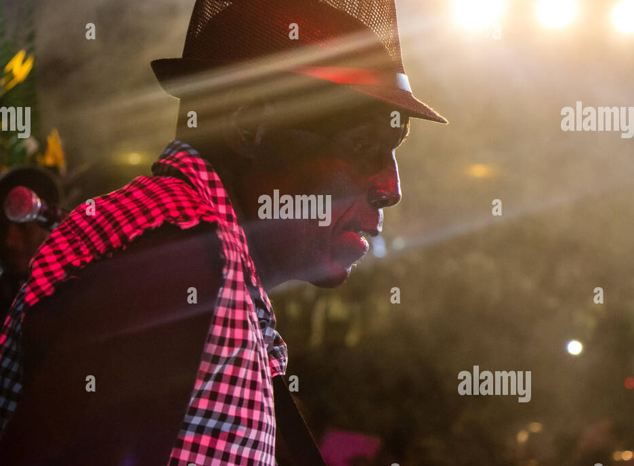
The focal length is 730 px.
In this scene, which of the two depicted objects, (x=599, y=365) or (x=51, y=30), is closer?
(x=51, y=30)

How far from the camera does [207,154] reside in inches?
61.2

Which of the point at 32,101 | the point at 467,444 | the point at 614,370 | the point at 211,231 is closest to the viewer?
the point at 211,231

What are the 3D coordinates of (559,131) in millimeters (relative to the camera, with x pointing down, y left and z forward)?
(-1116, -2668, 8159)

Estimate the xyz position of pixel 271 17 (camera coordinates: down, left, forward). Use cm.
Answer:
(-47, 10, 159)

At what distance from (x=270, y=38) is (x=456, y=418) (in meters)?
5.49

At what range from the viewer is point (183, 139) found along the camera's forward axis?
5.21 ft

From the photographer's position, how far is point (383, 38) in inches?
67.1

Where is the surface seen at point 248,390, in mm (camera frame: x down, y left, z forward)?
(264, 116, 1222)

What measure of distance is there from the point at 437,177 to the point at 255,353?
7.84 metres

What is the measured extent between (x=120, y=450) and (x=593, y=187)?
8205 millimetres

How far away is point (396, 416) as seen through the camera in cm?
659

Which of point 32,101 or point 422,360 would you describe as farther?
point 422,360

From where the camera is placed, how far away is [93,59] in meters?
5.84

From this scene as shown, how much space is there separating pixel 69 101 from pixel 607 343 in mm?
5663

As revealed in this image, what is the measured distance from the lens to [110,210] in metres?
1.20

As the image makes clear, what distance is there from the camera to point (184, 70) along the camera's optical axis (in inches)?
61.4

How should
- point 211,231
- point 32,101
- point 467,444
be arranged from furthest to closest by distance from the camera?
point 467,444 > point 32,101 > point 211,231

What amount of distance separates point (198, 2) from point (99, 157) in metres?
4.22

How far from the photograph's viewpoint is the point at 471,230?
340 inches

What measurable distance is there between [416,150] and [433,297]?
1781mm

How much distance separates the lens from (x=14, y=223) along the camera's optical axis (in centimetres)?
332

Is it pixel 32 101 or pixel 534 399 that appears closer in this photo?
pixel 32 101
